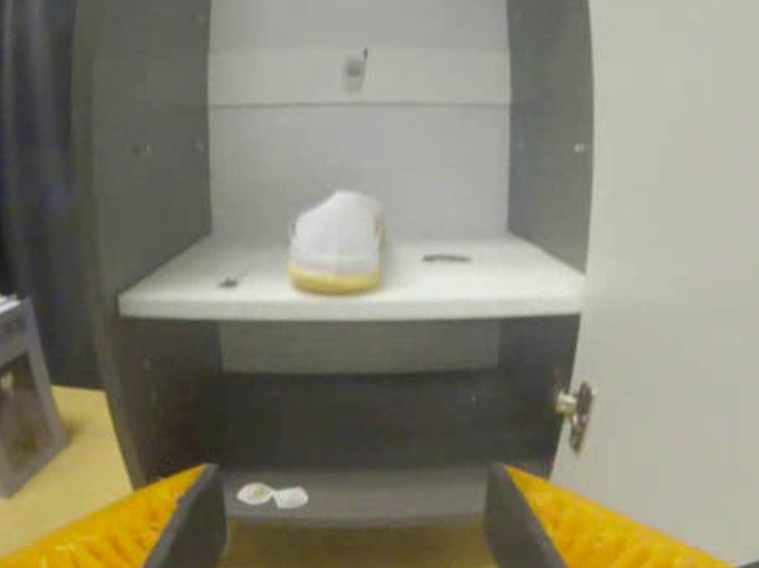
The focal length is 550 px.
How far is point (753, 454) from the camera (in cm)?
18.4
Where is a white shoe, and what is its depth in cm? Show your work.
Pixel: (336, 238)
Edge pixels: (290, 242), (383, 242)
Span in pixels = 383 − 290 = 93 px
Real span ≈ 5.9 cm
Depth = focal length × real span / span in pixels = 550 × 5.9 / 93 = 34.9 cm
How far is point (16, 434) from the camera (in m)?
0.518
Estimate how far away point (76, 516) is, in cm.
48.7
